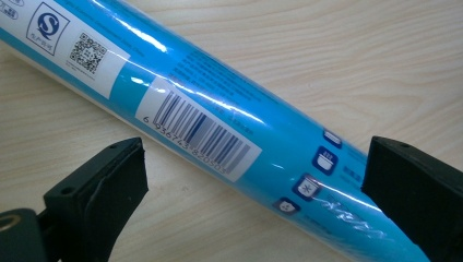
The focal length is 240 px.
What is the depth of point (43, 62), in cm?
12.6
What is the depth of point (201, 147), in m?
0.122
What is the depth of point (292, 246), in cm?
16.1
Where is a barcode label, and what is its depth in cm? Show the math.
Pixel: (169, 111)
Opposite edges: (145, 95), (249, 166)
Apparent size = sqrt((249 - 145)**2 + (166 - 95)**2) = 126 px
Actual size ~ 6.3 cm
Depth = focal length * actual size / apparent size = 240 * 6.3 / 126 = 12.0 cm
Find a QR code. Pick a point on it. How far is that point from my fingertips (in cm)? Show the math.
Where the fingertips would meet: at (251, 146), depth ~ 11.4 cm
QR code: at (88, 51), depth ~ 11.7 cm
Forward = object depth - fingertip depth = 11.7 - 11.4 = 0.3 cm
Right of the fingertips ~ -8.1 cm
Down from the fingertips ~ -4.7 cm
Straight-line distance = sqrt(forward**2 + right**2 + down**2) = sqrt(0.3**2 + (-8.1)**2 + (-4.7)**2) = 9.4 cm
